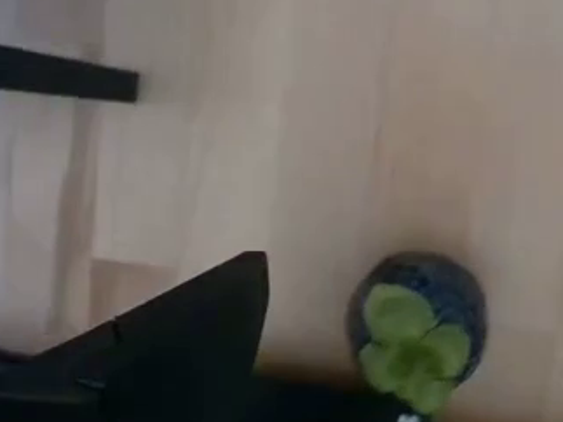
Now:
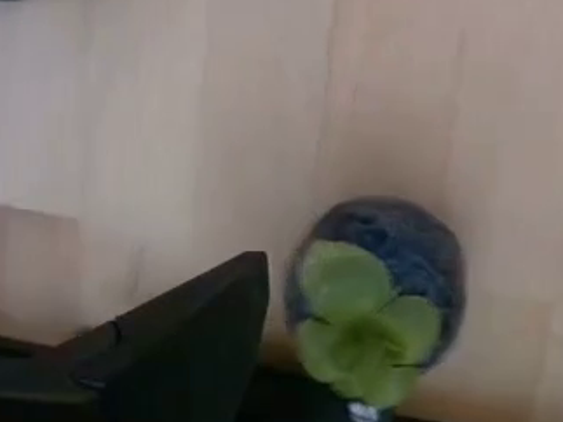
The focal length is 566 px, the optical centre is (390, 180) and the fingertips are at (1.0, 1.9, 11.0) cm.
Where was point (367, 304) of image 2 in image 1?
[415, 331]
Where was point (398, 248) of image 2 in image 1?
[437, 289]
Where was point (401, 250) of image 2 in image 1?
[440, 290]
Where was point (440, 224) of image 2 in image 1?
[466, 271]
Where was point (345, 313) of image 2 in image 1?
[398, 338]
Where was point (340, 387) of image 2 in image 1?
[396, 395]
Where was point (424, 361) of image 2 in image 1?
[457, 376]
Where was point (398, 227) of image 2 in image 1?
[435, 274]
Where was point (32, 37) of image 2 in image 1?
[146, 130]
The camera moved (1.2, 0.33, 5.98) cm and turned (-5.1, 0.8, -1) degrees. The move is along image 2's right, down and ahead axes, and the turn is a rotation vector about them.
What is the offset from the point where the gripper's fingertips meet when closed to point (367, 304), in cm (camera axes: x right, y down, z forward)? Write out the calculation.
Same point in image 1: (415, 331)
Lens distortion: small
With the camera's turn undone = (415, 331) rotated by (5.1, -0.8, 1) degrees = (405, 278)
Shift in x = 405 − 367 = 38 px
Pixels from centre = 405 − 390 = 15 px
Depth = (focal length × move right − pixels from centre × move ahead) / shift = (566 × 1.2 − 15 × 5.98) / 38 = (679.2 − 89.7) / 38 = 589.5 / 38 = 15.5 cm
Right of the camera = (x − centre x) × depth / focal length = (367 − 390) × 15.5 / 566 = -0.6 cm
Down from the camera = (y − centre y) × depth / focal length = (304 − 180) × 15.5 / 566 = 3.4 cm
From the fingertips = (right, down, depth) − fingertips = (-0.6, 3.4, 15.5) − (1.0, 1.9, 11.0) = (-1.6, 1.5, 4.5) cm
Between the fingers? no
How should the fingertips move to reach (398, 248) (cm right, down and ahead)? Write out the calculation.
Same point in image 1: (437, 289)
Lens distortion: small
With the camera's turn undone = (437, 289) rotated by (5.1, -0.8, 1) degrees = (427, 238)
Shift in x = 427 − 398 = 29 px
Pixels from centre = 427 − 390 = 37 px
Depth = (focal length × move right − pixels from centre × move ahead) / shift = (566 × 1.2 − 37 × 5.98) / 29 = (679.2 − 221.26) / 29 = 457.94 / 29 = 15.8 cm
Right of the camera = (x − centre x) × depth / focal length = (398 − 390) × 15.8 / 566 = 0.2 cm
Down from the camera = (y − centre y) × depth / focal length = (248 − 180) × 15.8 / 566 = 1.9 cm
From the fingertips = (right, down, depth) − fingertips = (0.2, 1.9, 15.8) − (1.0, 1.9, 11.0) = (-0.8, 0.0, 4.8) cm
Between the fingers? no
